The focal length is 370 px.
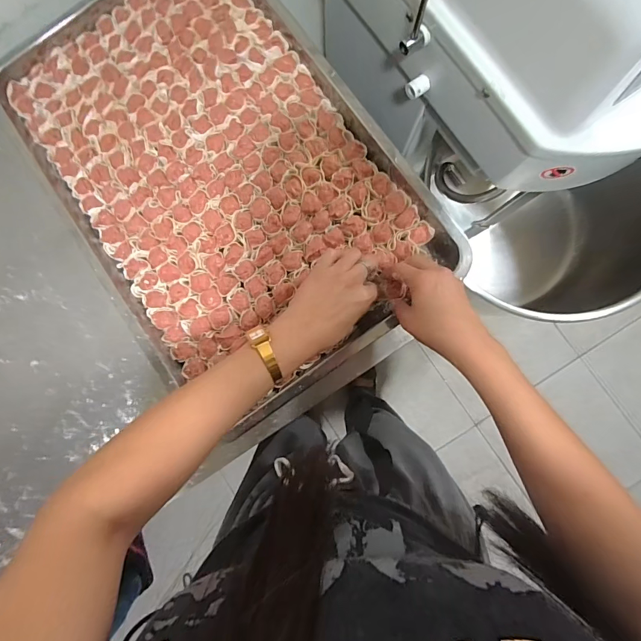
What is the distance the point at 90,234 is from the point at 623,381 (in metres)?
1.513

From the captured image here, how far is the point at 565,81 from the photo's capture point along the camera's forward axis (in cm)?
36.3

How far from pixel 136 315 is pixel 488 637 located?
43.5 cm

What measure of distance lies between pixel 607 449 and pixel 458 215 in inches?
35.83

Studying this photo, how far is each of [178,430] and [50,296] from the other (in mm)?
365

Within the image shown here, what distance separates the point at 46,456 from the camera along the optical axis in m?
0.497

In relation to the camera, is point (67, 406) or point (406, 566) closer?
point (406, 566)

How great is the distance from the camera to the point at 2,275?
0.498 metres

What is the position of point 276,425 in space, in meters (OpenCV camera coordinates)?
(-0.059, 0.133, 0.492)

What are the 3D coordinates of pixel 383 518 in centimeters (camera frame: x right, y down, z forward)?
(5.1, 16.2, 32.8)

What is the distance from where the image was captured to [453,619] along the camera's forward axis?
0.603 ft

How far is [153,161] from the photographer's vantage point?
46.4 cm

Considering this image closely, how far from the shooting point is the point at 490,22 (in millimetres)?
390

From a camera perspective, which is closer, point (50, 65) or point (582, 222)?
point (50, 65)

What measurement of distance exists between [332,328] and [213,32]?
1.393 ft

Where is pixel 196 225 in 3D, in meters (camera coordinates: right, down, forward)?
(-0.161, -0.124, 0.463)

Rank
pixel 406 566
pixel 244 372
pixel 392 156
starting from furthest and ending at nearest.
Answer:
pixel 392 156 > pixel 244 372 > pixel 406 566

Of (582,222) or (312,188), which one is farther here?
(582,222)

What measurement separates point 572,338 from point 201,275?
1.279 m

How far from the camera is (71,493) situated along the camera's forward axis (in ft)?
0.821

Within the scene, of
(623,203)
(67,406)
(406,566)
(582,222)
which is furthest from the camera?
(582,222)

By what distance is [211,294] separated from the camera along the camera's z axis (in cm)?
46.0

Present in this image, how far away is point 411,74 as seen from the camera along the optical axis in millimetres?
529
